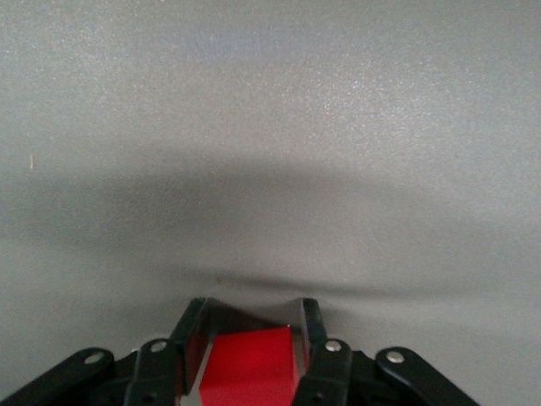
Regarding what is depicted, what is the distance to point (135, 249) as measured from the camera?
14.9 centimetres

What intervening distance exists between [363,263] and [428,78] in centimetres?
8.1

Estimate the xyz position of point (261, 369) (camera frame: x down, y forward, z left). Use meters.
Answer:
(0.061, 0.126, 0.003)

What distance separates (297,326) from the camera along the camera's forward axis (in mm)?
154

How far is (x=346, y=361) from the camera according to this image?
0.109 m

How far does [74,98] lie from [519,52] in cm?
18.1

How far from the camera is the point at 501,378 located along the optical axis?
0.513ft

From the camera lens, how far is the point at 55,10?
0.135 metres

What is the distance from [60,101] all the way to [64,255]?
0.065 meters

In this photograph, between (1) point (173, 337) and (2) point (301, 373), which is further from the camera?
(2) point (301, 373)

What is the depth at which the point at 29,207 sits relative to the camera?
0.480ft

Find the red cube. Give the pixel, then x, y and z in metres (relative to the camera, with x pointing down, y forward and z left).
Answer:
(249,370), at (0.062, 0.126, 0.008)

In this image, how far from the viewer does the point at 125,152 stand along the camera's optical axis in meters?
0.143

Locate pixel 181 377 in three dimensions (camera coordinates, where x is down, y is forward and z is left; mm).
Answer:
(61, 120, 31)

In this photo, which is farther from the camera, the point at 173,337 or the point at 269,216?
the point at 269,216

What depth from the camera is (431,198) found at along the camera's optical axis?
0.145m

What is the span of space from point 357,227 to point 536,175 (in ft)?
0.256
